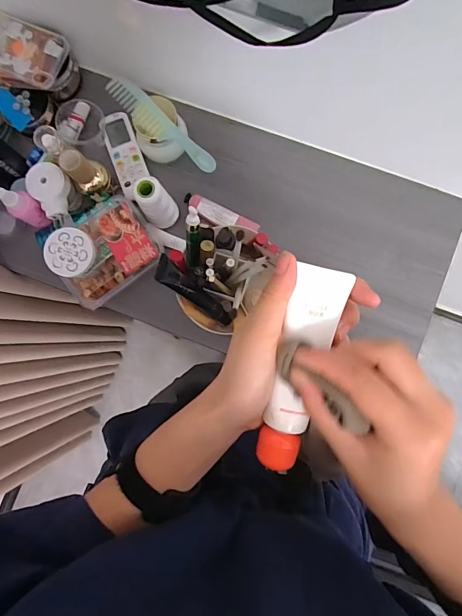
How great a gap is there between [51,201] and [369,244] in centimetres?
48.1

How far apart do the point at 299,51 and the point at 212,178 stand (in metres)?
0.839

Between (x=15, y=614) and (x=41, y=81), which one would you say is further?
(x=41, y=81)

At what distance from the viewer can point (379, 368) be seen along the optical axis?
0.210 metres

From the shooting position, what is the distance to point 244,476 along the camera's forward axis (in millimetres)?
315

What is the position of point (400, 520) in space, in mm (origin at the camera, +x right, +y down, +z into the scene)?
(100, 126, 224)

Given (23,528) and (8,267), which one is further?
(8,267)

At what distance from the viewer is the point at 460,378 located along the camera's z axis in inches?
52.25

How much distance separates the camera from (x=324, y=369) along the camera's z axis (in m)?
0.212

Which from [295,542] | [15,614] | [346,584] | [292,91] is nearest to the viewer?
[15,614]

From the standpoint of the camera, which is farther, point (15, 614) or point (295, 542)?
point (295, 542)

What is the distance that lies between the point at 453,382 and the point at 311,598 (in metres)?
1.314

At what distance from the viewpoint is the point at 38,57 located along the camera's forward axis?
54.4 centimetres

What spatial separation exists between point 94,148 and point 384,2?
1.491 feet

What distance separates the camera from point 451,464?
132.3 cm

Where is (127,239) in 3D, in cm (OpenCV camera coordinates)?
(-14.5, -9.7, 53.5)

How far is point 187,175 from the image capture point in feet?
2.043

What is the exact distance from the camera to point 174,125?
54.9 centimetres

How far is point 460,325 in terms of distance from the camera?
131.9 centimetres

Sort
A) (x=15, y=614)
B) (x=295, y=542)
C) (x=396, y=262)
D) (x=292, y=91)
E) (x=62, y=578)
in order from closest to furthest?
(x=15, y=614), (x=62, y=578), (x=295, y=542), (x=396, y=262), (x=292, y=91)

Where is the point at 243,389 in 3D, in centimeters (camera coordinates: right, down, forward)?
(0.8, 4.9, 23.0)

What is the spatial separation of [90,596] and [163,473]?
0.241 ft

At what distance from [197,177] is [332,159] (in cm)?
21.7
